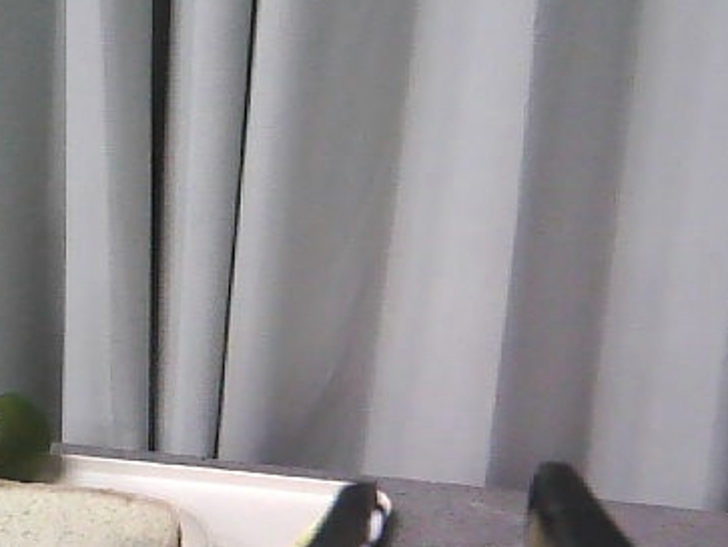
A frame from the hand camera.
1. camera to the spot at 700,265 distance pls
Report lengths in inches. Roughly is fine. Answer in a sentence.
Seen from the camera, the spot at 700,265 lies at a depth of 28 inches.
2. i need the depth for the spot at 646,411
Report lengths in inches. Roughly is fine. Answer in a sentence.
From the lens, the spot at 646,411 is about 30 inches away.
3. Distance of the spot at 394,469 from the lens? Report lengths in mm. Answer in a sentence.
Seen from the camera, the spot at 394,469 lies at a depth of 822 millimeters.
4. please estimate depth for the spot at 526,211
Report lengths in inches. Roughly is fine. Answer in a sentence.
The spot at 526,211 lies at roughly 28 inches from the camera.
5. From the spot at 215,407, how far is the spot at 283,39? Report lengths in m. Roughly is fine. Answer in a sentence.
Measured point to point, the spot at 215,407 and the spot at 283,39 are 0.30 meters apart.
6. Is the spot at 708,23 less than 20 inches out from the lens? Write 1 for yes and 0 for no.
0
